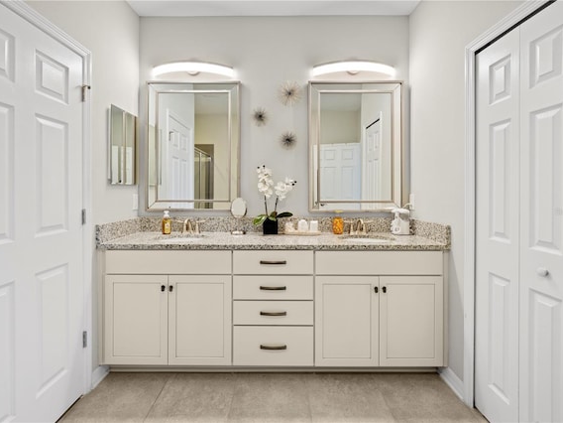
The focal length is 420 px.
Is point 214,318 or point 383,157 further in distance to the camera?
point 383,157

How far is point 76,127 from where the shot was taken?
2.19 metres

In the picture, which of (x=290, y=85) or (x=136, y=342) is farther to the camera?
(x=290, y=85)

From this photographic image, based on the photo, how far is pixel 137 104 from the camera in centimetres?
310

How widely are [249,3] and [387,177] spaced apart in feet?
5.22

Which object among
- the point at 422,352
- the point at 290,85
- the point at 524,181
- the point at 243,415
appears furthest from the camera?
the point at 290,85

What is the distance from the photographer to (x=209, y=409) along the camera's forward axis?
220 centimetres

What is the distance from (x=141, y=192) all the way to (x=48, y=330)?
1373 millimetres

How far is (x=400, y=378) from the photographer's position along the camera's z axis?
2.58 meters

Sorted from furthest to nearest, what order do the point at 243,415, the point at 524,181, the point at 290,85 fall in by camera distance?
1. the point at 290,85
2. the point at 243,415
3. the point at 524,181

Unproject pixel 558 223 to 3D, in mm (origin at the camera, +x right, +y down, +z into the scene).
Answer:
(1050, 47, 1603)

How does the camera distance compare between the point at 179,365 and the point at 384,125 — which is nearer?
the point at 179,365

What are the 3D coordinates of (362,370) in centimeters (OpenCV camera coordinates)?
(51, 100, 264)

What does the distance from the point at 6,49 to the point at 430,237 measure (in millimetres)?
2481

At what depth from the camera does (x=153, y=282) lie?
98.9 inches

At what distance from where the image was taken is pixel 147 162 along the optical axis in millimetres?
3102

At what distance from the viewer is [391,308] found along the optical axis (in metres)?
2.53

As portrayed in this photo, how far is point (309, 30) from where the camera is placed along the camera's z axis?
313 centimetres

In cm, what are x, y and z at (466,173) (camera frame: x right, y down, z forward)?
(99, -20, 225)

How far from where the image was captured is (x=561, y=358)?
1588 millimetres

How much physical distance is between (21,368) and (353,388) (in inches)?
67.5

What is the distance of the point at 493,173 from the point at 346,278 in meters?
0.99

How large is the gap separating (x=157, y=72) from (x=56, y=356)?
2062 millimetres
